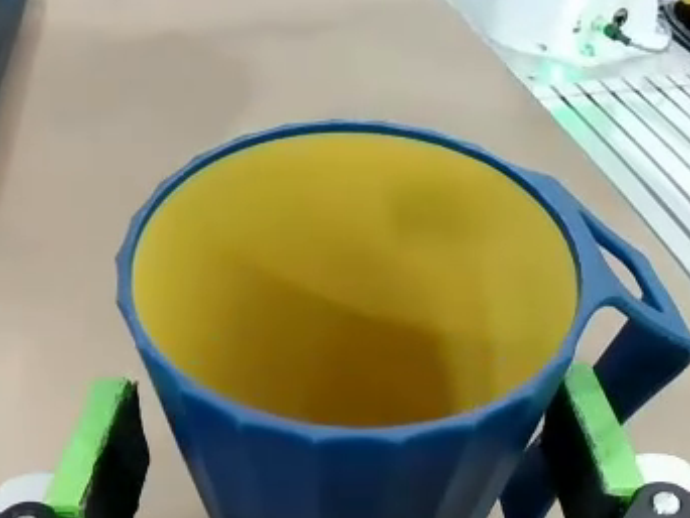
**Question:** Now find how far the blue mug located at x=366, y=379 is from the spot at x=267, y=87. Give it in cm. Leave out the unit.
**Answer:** 25.9

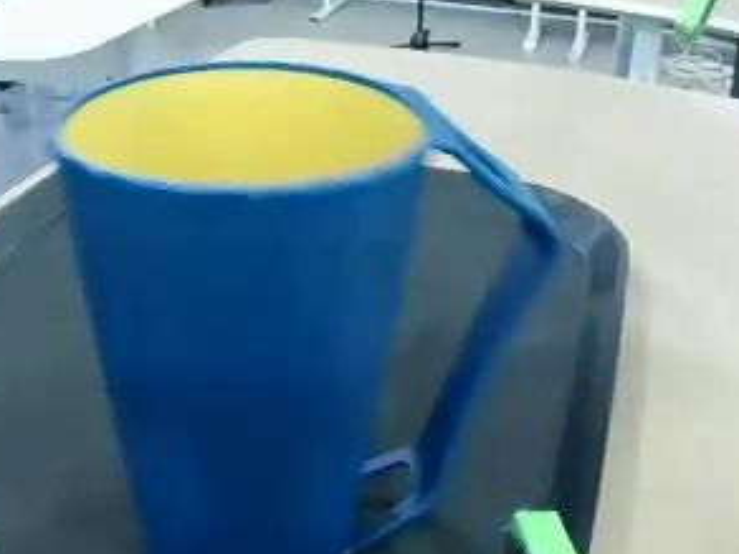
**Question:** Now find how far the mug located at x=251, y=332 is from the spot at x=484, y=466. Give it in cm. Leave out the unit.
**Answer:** 12.8

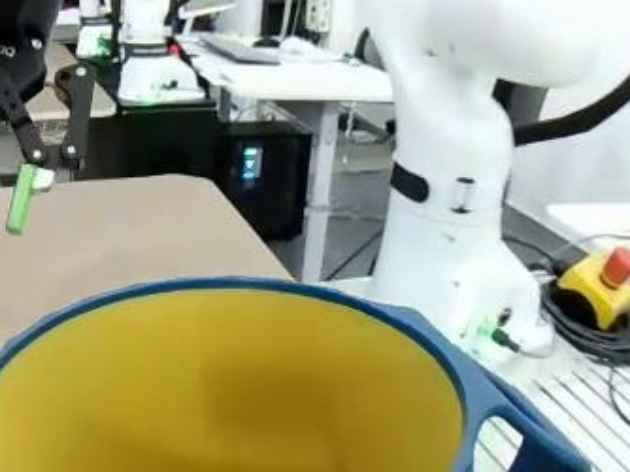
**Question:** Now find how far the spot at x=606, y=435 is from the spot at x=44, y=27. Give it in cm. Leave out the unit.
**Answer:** 59.4

